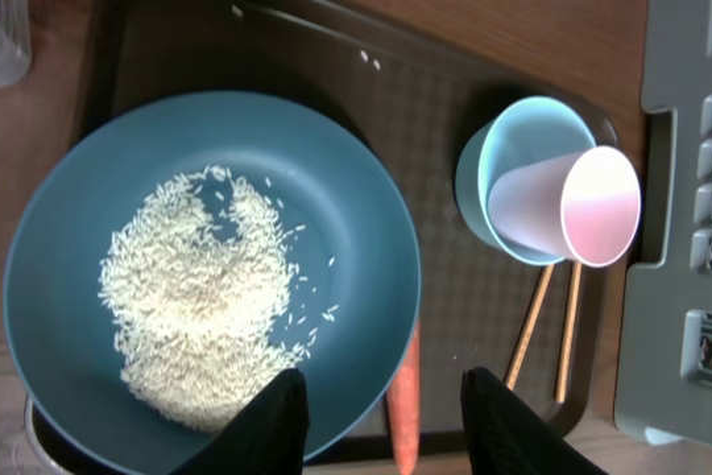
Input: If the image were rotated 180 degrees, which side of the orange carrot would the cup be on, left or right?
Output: Left.
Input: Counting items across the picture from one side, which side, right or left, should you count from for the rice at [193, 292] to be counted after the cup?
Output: Right.
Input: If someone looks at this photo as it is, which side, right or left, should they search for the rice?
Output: Left.
